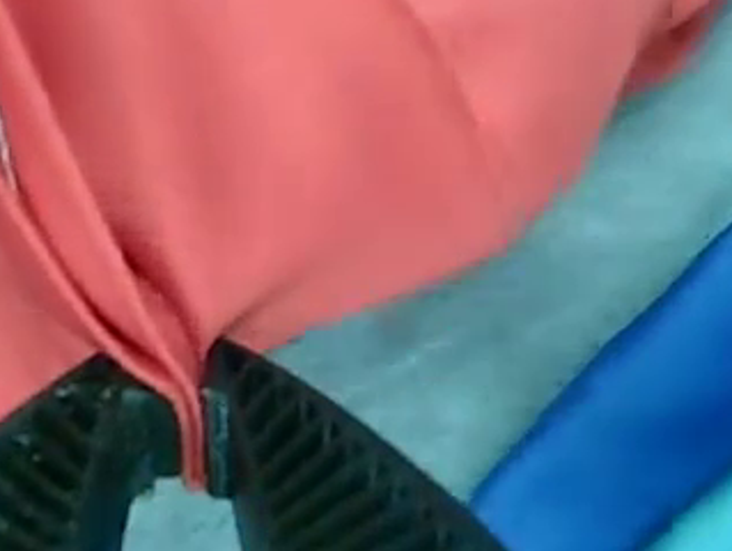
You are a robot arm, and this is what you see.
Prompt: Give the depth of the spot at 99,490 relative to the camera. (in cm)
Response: 10.7 cm

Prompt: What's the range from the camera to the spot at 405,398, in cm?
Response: 24.7 cm

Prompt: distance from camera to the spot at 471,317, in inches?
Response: 9.7 in

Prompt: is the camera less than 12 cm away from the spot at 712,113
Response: no

